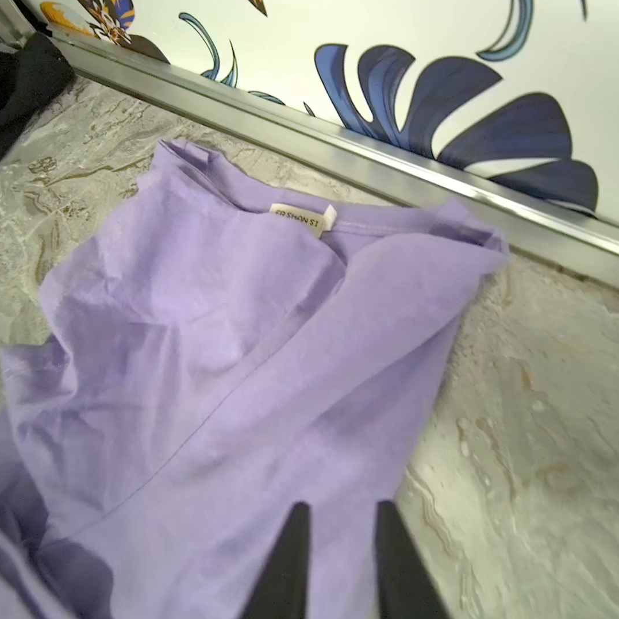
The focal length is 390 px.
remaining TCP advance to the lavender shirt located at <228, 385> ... 9.5cm
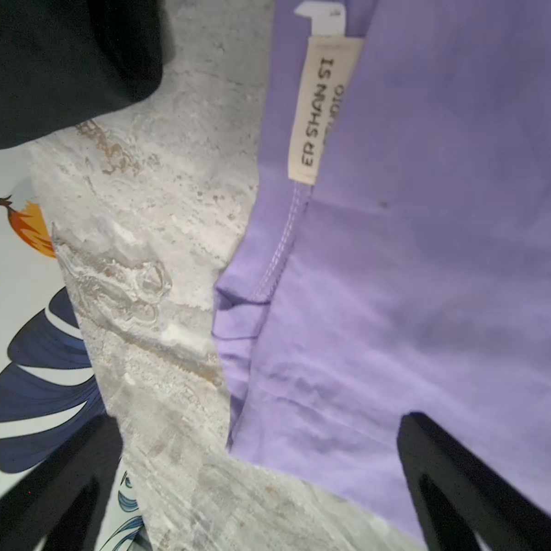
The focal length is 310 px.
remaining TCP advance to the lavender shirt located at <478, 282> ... 2.0cm
